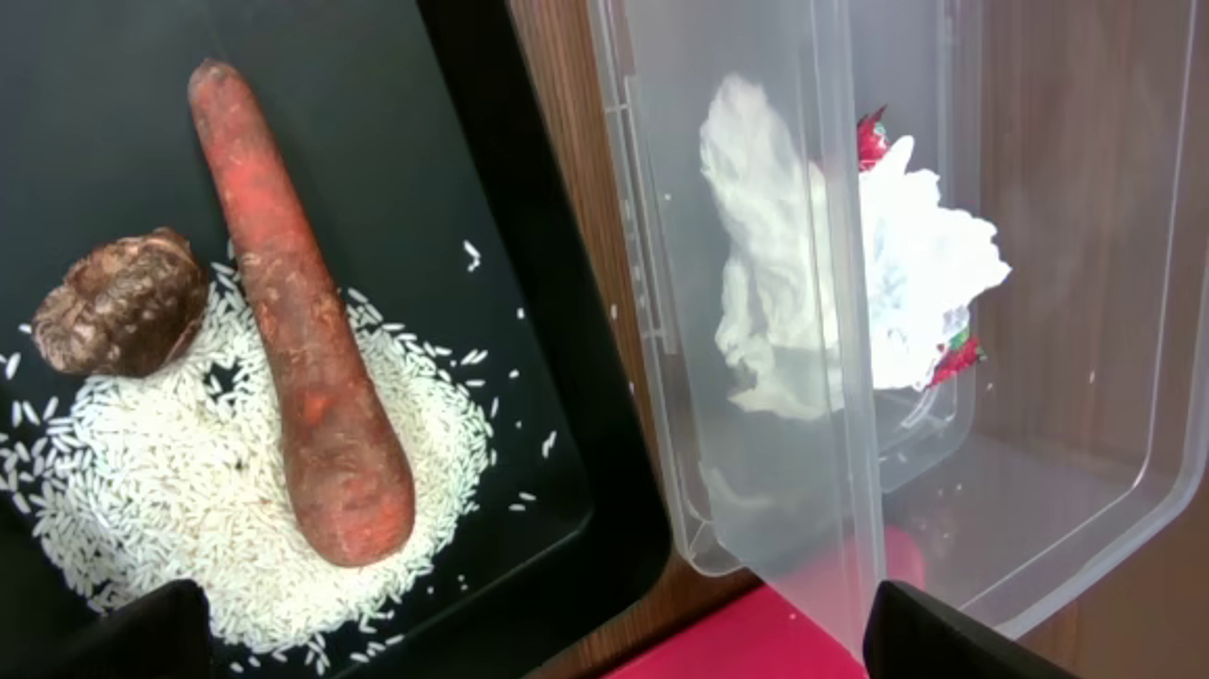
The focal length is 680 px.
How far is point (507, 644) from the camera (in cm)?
24.0
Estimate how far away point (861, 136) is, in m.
0.264
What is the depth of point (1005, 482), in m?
0.307
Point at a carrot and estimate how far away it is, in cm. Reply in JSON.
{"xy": [344, 461], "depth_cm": 19.0}
